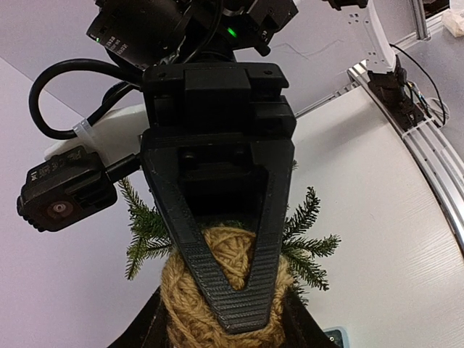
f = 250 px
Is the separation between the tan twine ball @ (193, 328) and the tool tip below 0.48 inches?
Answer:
no
